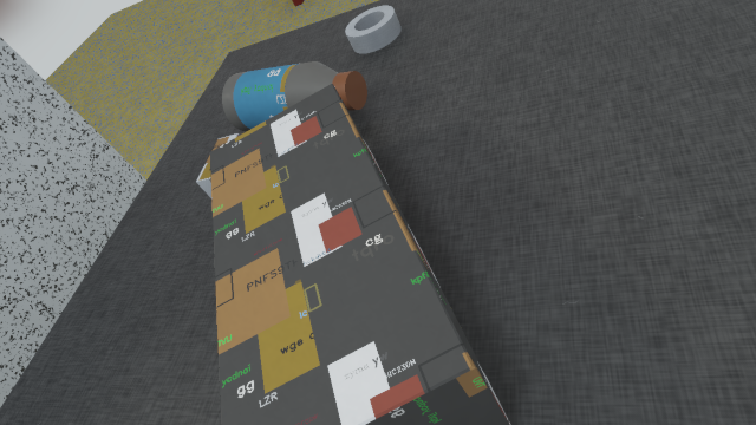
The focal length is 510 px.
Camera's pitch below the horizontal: 41 deg
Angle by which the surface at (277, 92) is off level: 44 deg
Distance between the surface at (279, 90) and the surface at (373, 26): 13.2 centimeters
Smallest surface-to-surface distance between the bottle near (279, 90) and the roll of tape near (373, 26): 7.1 centimeters
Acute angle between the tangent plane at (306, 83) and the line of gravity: 50 deg
